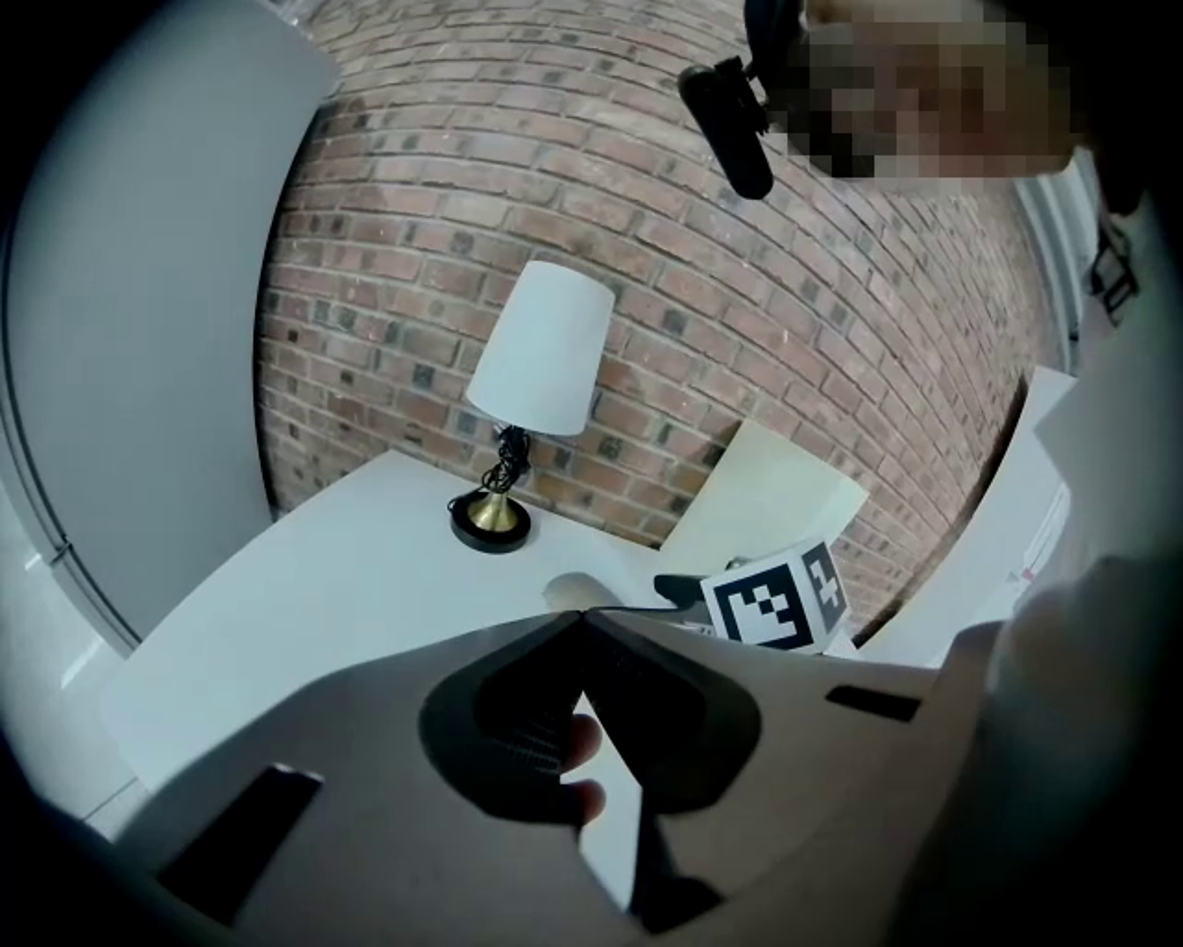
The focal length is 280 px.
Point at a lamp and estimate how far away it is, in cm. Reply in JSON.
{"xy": [540, 363], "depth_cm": 28.2}
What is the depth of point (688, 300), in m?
0.388
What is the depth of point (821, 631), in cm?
11.8
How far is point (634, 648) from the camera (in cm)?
7.7
